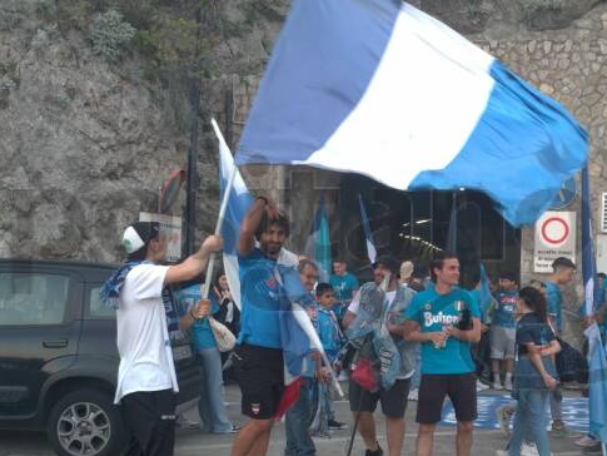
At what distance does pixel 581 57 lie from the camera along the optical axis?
1474cm

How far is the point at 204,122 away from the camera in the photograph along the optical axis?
16.0 metres

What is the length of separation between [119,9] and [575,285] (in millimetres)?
8241

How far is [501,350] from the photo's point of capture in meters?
13.4

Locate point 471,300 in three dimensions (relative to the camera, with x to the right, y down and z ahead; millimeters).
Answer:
(1245, 534, 7047)

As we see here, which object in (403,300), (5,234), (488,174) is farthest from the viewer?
(5,234)

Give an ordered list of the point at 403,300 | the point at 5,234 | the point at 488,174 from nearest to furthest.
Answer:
the point at 488,174 < the point at 403,300 < the point at 5,234

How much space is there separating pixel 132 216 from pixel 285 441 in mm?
6519

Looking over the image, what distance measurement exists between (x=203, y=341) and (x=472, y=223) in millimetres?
7143

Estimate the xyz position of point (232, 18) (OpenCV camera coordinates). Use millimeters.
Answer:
(-1179, -3524, 16575)

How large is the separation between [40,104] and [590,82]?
825 centimetres

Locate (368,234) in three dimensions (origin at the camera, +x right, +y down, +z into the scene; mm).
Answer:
(967, 103, 14210)

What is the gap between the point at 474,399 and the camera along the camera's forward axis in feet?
23.2

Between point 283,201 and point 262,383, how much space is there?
30.3ft

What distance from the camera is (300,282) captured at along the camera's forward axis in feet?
22.1

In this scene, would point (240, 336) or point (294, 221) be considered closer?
point (240, 336)

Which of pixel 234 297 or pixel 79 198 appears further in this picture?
pixel 79 198

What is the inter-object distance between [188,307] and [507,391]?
21.0 feet

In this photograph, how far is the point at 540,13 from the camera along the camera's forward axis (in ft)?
50.6

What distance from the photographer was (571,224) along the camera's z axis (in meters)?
14.1

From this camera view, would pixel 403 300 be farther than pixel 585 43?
No

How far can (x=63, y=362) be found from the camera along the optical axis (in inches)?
328

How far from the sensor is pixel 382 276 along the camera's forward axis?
9481 mm
